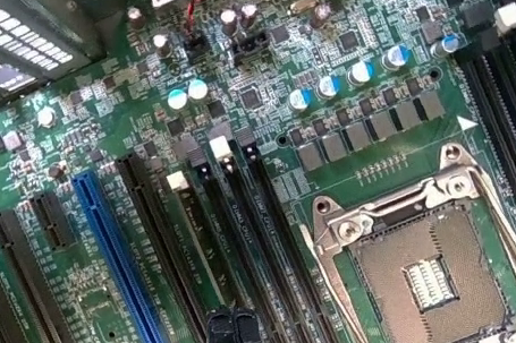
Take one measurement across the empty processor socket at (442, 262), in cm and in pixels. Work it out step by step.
True size ≈ 7.5 cm
Endpoints: (340, 304), (514, 234)
Size in pixels = √((514 - 340)² + (304 - 234)²) = 188 px
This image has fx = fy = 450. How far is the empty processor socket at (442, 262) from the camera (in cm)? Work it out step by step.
Depth = focal length × true size / size in pixels = 450 × 7.5 / 188 = 18.0 cm
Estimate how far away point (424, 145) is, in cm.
18.2
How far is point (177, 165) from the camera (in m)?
0.191
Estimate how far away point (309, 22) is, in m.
0.182
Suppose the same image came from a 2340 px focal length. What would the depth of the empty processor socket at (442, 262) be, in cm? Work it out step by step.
Depth = focal length × true size / size in pixels = 2340 × 7.5 / 188 = 93.4 cm
